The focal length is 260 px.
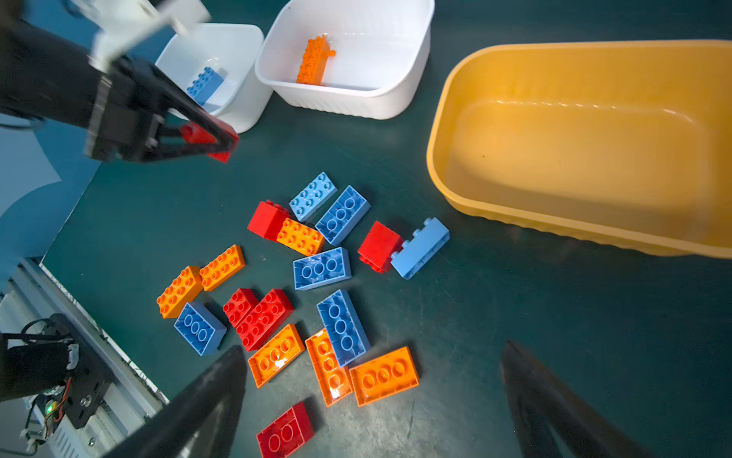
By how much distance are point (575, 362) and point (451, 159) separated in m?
0.215

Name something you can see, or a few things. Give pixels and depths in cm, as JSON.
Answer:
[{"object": "yellow tub", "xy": [435, 158], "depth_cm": 25.8}, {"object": "blue brick", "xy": [204, 83], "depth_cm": 48.2}, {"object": "red brick", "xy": [204, 136], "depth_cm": 24.7}]

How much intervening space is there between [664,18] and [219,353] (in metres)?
0.646

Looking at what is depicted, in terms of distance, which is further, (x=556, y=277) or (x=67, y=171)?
(x=67, y=171)

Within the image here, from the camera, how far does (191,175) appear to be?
17.80 inches

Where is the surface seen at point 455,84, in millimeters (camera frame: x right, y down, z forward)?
(98, -135, 276)

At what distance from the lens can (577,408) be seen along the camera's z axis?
6.7 cm

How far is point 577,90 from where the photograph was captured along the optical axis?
270 millimetres

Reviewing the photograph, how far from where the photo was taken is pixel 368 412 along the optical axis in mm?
261

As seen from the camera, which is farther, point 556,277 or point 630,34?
point 630,34

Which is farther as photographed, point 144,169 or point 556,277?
point 144,169

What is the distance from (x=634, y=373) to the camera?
0.688ft

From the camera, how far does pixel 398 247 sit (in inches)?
10.99

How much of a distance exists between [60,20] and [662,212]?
36.30 inches

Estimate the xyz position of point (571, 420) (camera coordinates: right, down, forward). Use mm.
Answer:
(51, 46, 64)

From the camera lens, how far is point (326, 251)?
330 millimetres

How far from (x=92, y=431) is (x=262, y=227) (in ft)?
1.173

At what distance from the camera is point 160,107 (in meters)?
0.208
